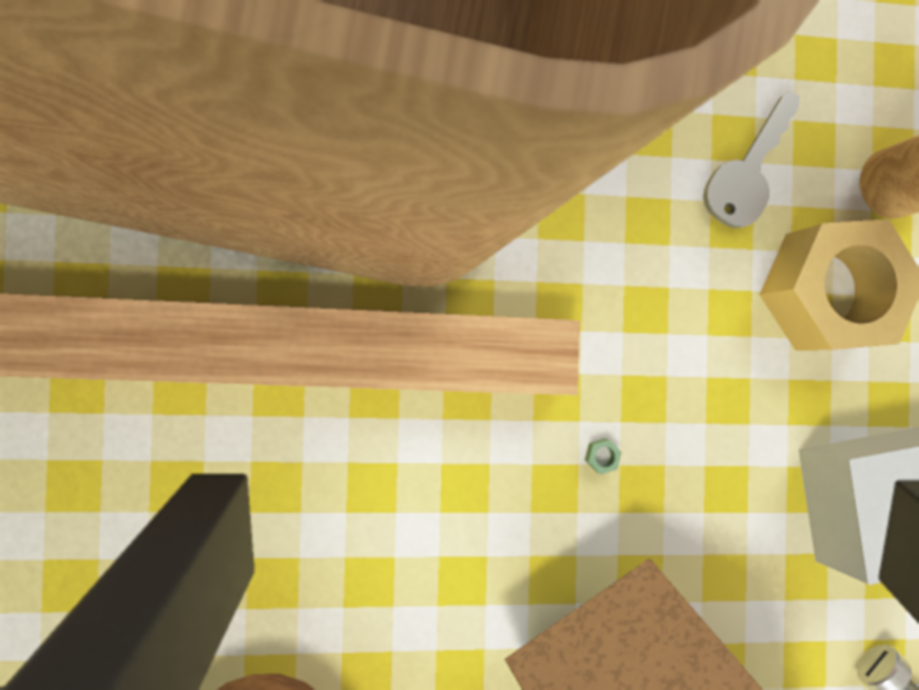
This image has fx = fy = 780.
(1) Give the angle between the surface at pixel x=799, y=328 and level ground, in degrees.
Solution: 90
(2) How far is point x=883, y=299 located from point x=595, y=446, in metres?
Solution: 0.102
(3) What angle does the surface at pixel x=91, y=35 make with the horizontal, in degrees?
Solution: 90
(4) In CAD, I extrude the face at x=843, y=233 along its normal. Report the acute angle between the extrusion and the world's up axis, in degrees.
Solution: 0
